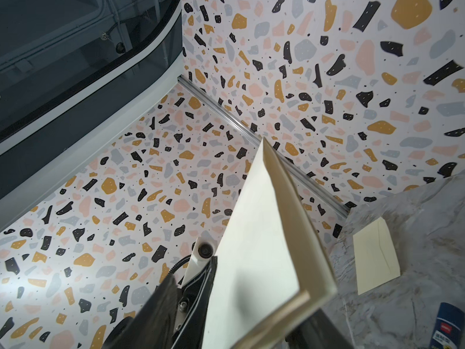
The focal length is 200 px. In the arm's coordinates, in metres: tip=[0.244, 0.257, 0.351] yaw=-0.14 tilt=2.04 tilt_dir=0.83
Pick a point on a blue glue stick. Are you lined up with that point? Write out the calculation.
Blue glue stick: pixel (451, 317)
Spot straight below the gripper: below the image
Offset right in the image ≈ 0.148 m
Offset up in the image ≈ 0.227 m
Image right, in the arm's axes = (cos(yaw), sin(yaw)) = (cos(-0.14), sin(-0.14)) = (0.990, -0.140)
Image up, in the arm's axes = (-sin(yaw), cos(yaw)) = (0.140, 0.990)
Move = offset right * image right + offset up * image up = 0.148 * (0.990, -0.140) + 0.227 * (0.140, 0.990) = (0.178, 0.204) m
New position = tip + move = (0.244, 0.257) + (0.178, 0.204) = (0.422, 0.461) m
Distance to move = sqrt(0.178^2 + 0.204^2) = 0.271 m
Lined up (within 0.02 m)? 0.271 >= 0.02, so no
